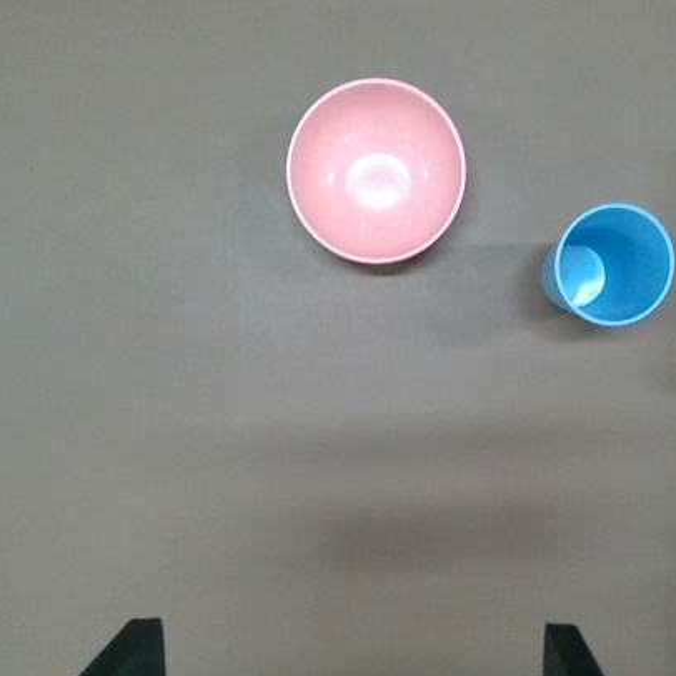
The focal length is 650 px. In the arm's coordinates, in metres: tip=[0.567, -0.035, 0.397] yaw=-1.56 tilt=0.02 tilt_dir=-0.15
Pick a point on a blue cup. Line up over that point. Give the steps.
Blue cup: pixel (610, 267)
Spot straight below the gripper: (383, 428)
Error right in the image ≈ 0.190 m
Error up in the image ≈ 0.135 m
Image right, in the arm's axes = (cos(yaw), sin(yaw)) = (cos(-1.56), sin(-1.56)) = (0.011, -1.000)
Image up, in the arm's axes = (-sin(yaw), cos(yaw)) = (1.000, 0.011)
Move = error right · image right + error up · image up = 0.190 · (0.011, -1.000) + 0.135 · (1.000, 0.011) = (0.137, -0.189) m
Goal = tip + move = (0.567, -0.035) + (0.137, -0.189) = (0.704, -0.224) m
Length of the move = √(0.137² + (-0.189)²) = 0.233 m
Lined up before moving (within 0.02 m)? 0.233 ≥ 0.02, so no
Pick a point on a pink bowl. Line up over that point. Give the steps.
Pink bowl: pixel (377, 154)
Spot straight below the gripper: (383, 428)
Error right in the image ≈ -0.002 m
Error up in the image ≈ 0.227 m
Image right, in the arm's axes = (cos(yaw), sin(yaw)) = (cos(-1.56), sin(-1.56)) = (0.011, -1.000)
Image up, in the arm's axes = (-sin(yaw), cos(yaw)) = (1.000, 0.011)
Move = error right · image right + error up · image up = -0.002 · (0.011, -1.000) + 0.227 · (1.000, 0.011) = (0.227, 0.004) m
Goal = tip + move = (0.567, -0.035) + (0.227, 0.004) = (0.794, -0.031) m
Length of the move = √(0.227² + 0.004²) = 0.227 m
Lined up before moving (within 0.02 m)? 0.227 ≥ 0.02, so no
